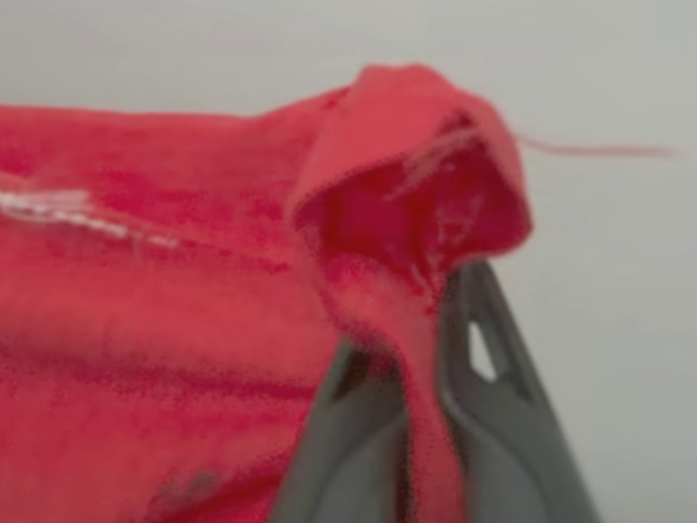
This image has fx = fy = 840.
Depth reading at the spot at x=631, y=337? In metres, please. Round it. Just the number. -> 0.44
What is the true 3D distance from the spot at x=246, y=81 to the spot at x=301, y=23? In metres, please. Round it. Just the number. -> 0.04
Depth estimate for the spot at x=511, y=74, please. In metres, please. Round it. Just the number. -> 0.38
